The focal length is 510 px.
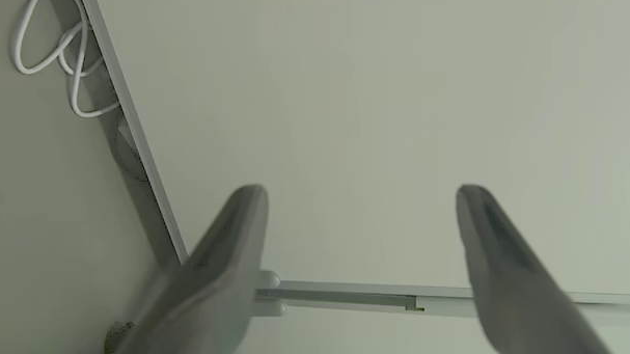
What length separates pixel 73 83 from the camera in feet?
2.526

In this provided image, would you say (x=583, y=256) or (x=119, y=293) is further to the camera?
(x=119, y=293)

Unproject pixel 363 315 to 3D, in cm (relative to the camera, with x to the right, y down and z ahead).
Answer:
(9.5, 26.2, 96.9)

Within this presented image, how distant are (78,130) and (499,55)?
0.610 metres

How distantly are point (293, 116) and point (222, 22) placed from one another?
0.521 feet

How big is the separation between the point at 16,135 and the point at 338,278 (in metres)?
0.538

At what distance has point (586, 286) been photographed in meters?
0.818

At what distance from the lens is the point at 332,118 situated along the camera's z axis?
72.7 centimetres

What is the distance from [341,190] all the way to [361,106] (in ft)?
0.508

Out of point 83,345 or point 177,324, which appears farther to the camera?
point 83,345

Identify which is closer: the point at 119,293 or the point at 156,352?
the point at 156,352

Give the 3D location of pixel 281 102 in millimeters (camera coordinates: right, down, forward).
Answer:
(-45, -107, 728)

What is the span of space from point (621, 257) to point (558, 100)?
32.0 centimetres

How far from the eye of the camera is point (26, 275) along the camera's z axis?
69.6 cm

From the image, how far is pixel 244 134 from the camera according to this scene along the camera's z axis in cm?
77.3

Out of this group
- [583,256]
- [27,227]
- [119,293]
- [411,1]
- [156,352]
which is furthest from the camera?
[119,293]

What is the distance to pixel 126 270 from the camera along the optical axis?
910 mm

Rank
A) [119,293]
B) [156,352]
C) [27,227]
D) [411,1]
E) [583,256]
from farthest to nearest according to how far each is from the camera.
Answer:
[119,293]
[583,256]
[27,227]
[411,1]
[156,352]

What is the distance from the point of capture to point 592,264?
2.593ft

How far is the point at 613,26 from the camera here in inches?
22.42

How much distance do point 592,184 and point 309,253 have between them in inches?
18.65

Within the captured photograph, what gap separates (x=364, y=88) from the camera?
0.689 metres

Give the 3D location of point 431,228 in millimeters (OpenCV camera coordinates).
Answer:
(191, 84, 813)
